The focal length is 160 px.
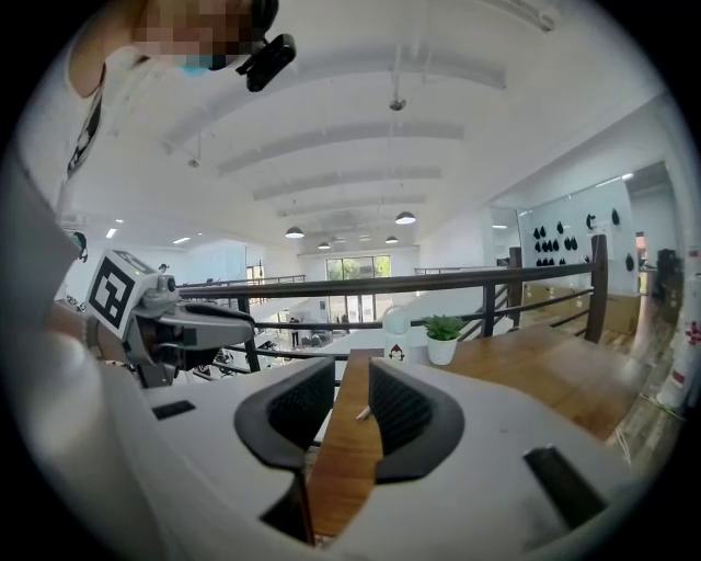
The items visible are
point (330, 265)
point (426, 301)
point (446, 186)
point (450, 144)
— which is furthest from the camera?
point (330, 265)

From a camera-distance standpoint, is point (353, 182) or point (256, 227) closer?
point (353, 182)

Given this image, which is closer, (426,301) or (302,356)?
(302,356)

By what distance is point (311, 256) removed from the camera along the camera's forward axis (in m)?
7.28

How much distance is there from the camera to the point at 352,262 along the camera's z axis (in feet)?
23.69

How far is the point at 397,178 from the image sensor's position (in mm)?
4209

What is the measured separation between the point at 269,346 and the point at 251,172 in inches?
219.64

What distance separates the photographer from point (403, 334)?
485 mm

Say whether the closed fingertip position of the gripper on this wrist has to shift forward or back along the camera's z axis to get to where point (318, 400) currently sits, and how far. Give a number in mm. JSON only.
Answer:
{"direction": "back", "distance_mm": 25}

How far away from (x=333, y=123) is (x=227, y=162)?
2.61 metres

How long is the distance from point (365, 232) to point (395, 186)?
2638 mm

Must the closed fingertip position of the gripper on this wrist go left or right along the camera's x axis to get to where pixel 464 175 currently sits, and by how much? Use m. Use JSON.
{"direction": "right", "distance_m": 2.561}

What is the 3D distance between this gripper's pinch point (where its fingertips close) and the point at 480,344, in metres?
0.75

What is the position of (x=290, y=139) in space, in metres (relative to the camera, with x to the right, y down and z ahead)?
(-1.228, -2.824, 2.720)

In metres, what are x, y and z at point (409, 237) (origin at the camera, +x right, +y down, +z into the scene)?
(2.558, -1.716, 6.866)

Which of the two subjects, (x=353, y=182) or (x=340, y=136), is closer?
(x=340, y=136)

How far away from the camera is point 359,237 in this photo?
6983mm

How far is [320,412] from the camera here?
0.08 m

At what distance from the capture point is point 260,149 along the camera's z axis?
2806mm

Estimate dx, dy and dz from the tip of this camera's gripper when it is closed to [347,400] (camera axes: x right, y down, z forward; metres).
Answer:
(0.000, 0.280, 0.276)

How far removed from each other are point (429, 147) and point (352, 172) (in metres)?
2.04

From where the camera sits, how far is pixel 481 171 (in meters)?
2.35

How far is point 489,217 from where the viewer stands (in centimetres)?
292.4

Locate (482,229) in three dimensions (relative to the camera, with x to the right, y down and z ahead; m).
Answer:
(2.896, -1.031, 2.983)

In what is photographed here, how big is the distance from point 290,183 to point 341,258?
3819 mm

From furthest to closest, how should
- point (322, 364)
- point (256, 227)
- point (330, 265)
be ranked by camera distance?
point (330, 265), point (256, 227), point (322, 364)

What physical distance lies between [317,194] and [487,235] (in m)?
4.71
